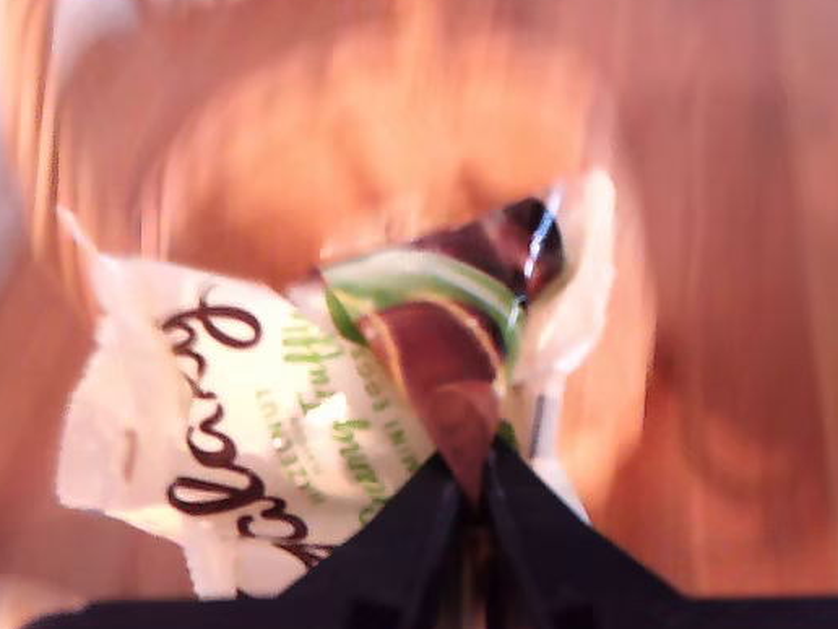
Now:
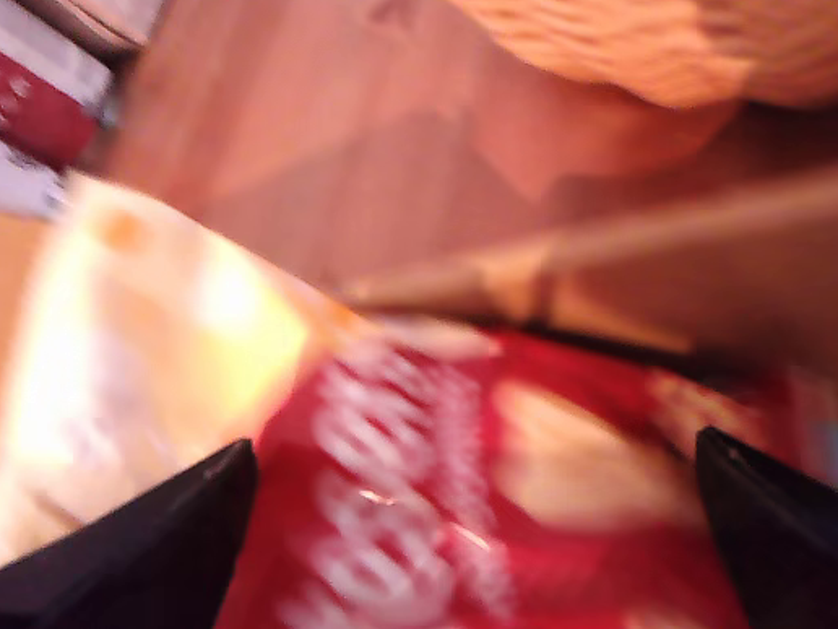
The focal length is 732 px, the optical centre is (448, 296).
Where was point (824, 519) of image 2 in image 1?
on the gripper
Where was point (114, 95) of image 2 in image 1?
out of view
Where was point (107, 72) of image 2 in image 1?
out of view
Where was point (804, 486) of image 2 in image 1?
on the gripper
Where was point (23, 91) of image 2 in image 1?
out of view
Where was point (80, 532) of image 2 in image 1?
on the gripper
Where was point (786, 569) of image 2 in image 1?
on the gripper
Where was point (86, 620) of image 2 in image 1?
on the gripper
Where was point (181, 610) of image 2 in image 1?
on the gripper
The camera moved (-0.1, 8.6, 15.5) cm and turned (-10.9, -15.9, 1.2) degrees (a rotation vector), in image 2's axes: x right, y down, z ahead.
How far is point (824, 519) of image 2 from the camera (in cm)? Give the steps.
Match in image 1: it moves with the camera, so can't triangulate
Depth ≈ 9.6 cm
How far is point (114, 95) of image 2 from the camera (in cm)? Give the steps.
Match in image 1: out of view, so can't triangulate
Depth ≈ 45.2 cm
